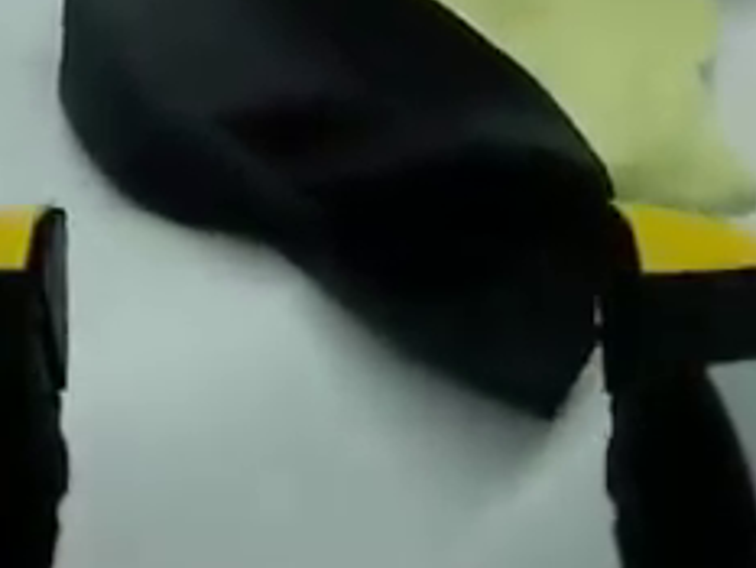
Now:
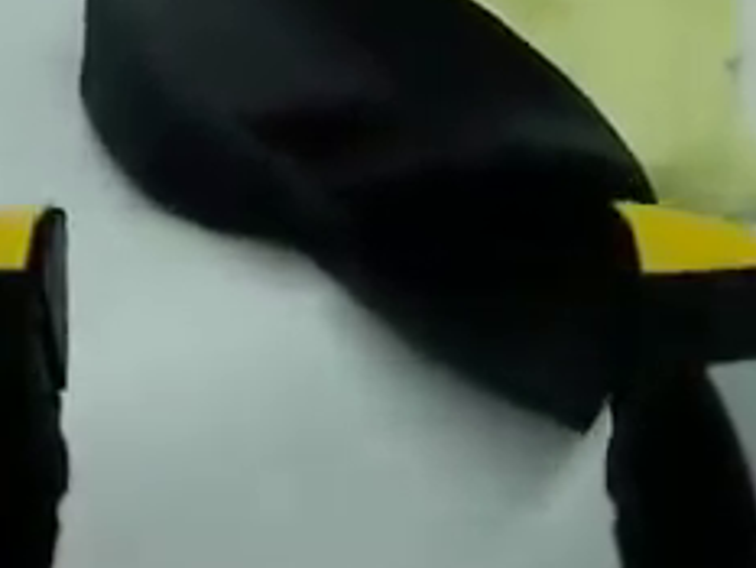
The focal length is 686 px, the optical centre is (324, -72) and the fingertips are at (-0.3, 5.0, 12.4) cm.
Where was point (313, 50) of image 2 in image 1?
[285, 51]
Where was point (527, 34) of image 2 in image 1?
[492, 35]
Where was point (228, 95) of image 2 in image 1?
[207, 99]
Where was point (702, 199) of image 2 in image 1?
[670, 196]
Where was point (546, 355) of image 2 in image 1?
[518, 349]
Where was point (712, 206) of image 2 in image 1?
[683, 202]
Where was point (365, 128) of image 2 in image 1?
[331, 125]
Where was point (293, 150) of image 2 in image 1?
[265, 149]
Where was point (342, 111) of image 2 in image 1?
[309, 109]
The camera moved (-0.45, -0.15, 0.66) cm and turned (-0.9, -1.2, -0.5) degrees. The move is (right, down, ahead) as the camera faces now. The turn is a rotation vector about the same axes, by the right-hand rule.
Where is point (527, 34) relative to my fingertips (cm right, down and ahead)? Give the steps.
Same point in image 1: (492, 35)
Lens distortion: too large to triangulate
Estimated depth ≈ 27.5 cm
Right of the camera ≈ 8.4 cm
Down from the camera ≈ 4.4 cm
Offset = (right, down, depth) - fingertips = (8.4, 4.4, 27.5) - (-0.3, 5.0, 12.4) = (8.7, -0.6, 15.1) cm
Between the fingers? no
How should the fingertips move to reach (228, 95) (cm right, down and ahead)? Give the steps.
Same point in image 1: (207, 99)
Lens distortion: too large to triangulate
Estimated depth ≈ 19.1 cm
Right of the camera ≈ -2.8 cm
Down from the camera ≈ 4.8 cm
Offset = (right, down, depth) - fingertips = (-2.8, 4.8, 19.1) - (-0.3, 5.0, 12.4) = (-2.5, -0.2, 6.7) cm
Between the fingers? no
